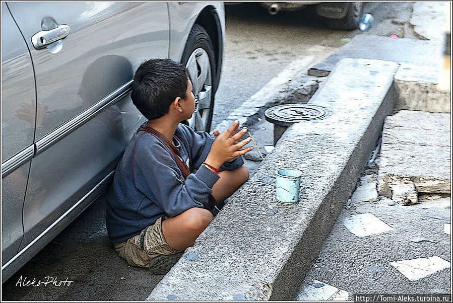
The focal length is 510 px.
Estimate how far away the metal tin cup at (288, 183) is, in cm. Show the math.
Edge pixels: (288, 168), (288, 204)
Actual size ≈ 15.8 cm
Apparent size = 204 − 168 = 36 px
Depth = focal length × actual size ÷ apparent size = 510 × 15.8 ÷ 36 = 223.8 cm
